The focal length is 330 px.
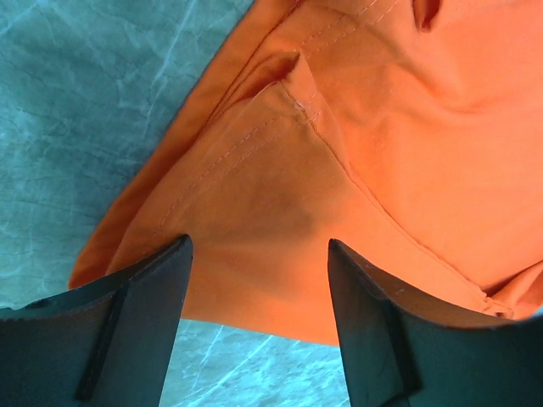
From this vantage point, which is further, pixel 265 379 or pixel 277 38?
pixel 265 379

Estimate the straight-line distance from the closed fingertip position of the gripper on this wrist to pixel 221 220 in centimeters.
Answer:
2.0

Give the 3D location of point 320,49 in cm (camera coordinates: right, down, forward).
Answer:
(2.0, -6.1, 13.0)

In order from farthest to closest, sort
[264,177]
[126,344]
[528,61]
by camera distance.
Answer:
[528,61], [264,177], [126,344]

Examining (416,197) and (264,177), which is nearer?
(264,177)

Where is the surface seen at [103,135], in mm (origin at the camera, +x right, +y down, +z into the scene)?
(-57, -24, 113)

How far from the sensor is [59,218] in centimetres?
12.1

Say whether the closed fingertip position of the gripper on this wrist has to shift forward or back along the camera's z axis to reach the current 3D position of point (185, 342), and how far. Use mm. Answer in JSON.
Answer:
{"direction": "forward", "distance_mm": 40}

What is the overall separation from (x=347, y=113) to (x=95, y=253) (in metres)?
0.12

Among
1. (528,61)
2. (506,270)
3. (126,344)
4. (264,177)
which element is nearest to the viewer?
(126,344)

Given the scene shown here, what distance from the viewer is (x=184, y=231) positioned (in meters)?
0.14

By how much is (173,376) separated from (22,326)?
0.17m

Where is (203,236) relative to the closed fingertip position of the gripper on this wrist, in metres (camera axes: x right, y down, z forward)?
(-0.025, -0.003, 0.002)

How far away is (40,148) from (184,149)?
0.05 m

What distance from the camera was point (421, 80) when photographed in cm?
15.6

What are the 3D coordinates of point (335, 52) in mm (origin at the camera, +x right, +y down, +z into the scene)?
(26, -62, 133)

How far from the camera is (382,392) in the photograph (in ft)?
0.25

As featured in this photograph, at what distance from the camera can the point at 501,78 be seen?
0.603ft

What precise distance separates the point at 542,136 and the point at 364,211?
0.525 ft

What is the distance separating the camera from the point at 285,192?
0.16m

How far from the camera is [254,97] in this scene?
128mm

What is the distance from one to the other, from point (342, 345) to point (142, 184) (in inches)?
3.71

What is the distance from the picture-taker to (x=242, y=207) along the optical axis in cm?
15.4

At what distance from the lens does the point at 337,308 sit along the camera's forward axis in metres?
0.12

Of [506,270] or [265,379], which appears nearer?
[265,379]

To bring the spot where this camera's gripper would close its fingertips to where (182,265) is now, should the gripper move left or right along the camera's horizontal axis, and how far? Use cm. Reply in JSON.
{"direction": "left", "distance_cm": 3.1}

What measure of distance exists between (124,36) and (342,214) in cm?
13.4
